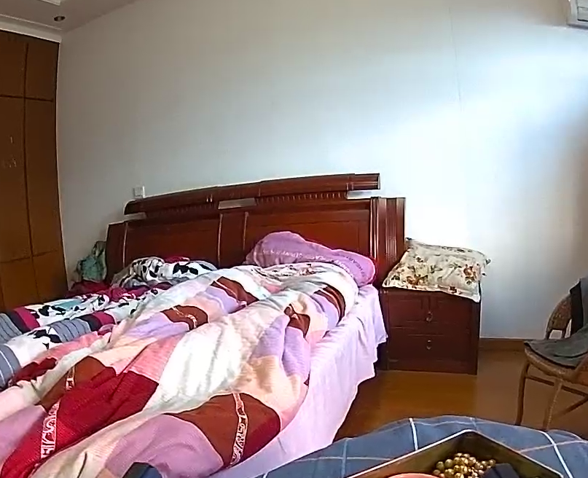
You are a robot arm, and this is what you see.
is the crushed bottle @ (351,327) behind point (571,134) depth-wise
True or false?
Not in frame.
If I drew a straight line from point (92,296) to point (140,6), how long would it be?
8.1 feet.
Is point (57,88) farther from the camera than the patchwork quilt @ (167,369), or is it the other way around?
Point (57,88).
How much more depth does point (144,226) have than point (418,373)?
2.6 feet.
